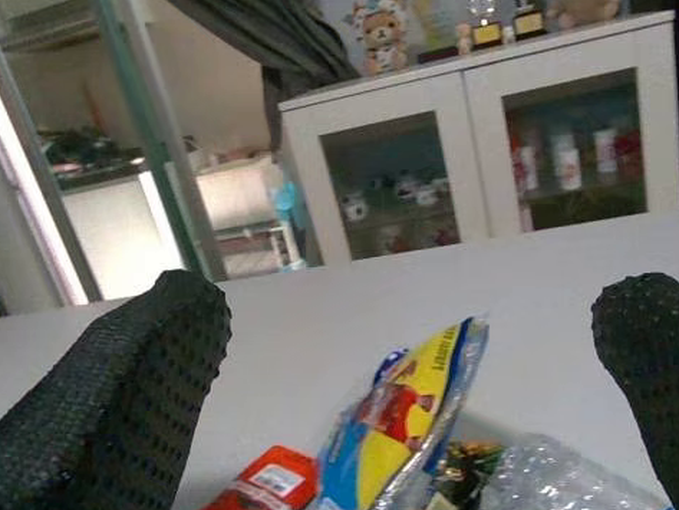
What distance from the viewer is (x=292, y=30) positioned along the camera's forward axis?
1.29 meters

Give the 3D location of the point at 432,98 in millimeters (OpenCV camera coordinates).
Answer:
(164, -276, 1019)

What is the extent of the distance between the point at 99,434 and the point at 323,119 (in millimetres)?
1050

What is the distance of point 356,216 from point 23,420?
3.628 ft

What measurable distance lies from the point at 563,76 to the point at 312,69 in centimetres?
57.1

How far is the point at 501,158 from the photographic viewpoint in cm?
103.3

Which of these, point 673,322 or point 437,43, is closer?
point 673,322

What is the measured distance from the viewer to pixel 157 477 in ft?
0.25

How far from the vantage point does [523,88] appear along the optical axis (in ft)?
3.21

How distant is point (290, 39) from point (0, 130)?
0.82 m

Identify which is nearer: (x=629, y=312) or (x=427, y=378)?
(x=629, y=312)

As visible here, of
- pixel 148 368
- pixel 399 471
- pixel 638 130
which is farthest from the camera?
pixel 638 130

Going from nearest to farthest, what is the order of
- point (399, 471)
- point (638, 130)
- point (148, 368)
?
point (148, 368) < point (399, 471) < point (638, 130)

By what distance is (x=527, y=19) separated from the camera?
44.00 inches

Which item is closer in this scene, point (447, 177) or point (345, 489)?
point (345, 489)

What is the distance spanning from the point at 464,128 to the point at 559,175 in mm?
199

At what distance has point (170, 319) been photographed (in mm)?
83

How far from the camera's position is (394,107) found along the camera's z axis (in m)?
1.04

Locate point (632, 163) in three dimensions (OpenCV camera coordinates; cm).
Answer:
(51.4, -16.1, 99.6)

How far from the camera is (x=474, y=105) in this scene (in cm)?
100.9

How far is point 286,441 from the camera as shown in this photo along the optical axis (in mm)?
392

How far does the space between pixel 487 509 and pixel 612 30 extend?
2.941ft

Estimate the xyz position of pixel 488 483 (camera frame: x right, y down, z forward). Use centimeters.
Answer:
(6.6, 10.2, 25.8)
